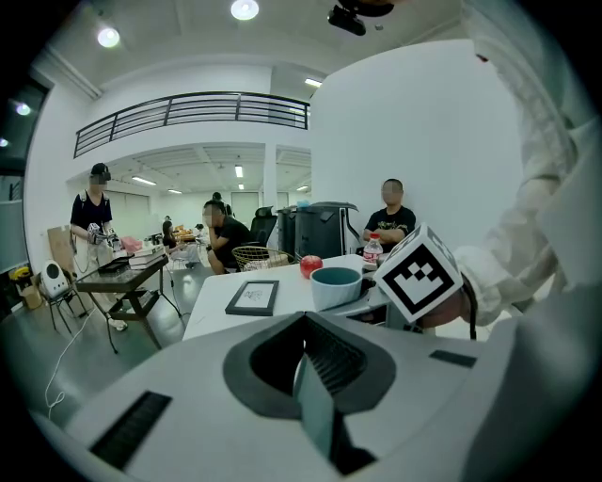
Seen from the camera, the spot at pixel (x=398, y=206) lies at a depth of 3.5 feet.
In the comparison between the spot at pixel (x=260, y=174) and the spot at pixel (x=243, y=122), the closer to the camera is the spot at pixel (x=243, y=122).
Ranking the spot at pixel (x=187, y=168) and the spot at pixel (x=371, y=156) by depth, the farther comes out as the spot at pixel (x=187, y=168).
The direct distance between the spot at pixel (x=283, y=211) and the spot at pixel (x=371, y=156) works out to 4.6 feet.
